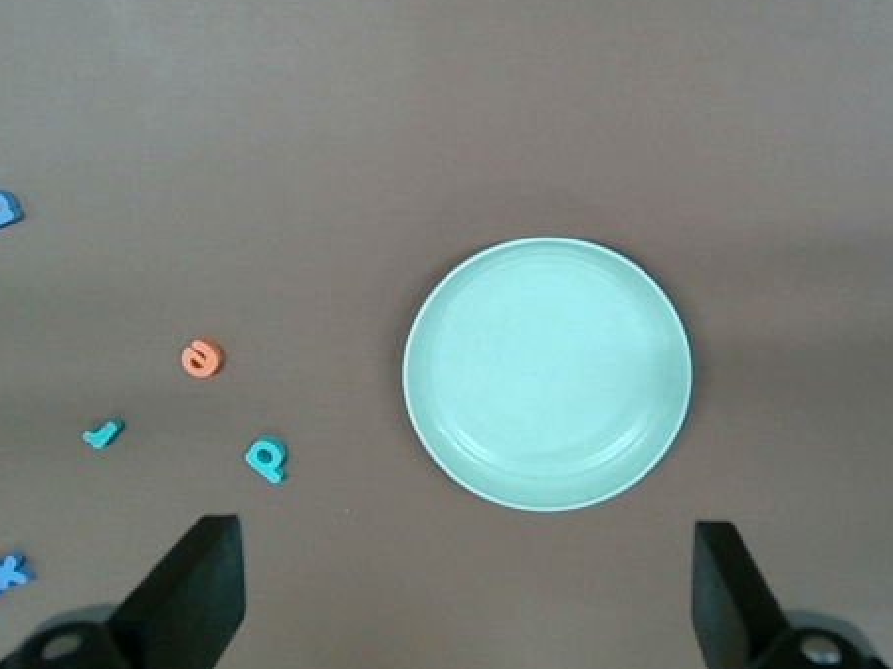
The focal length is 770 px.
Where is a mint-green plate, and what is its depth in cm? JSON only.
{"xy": [549, 363], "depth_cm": 54.7}
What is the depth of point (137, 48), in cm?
51.1
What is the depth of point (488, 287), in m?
0.534
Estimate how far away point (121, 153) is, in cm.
52.4
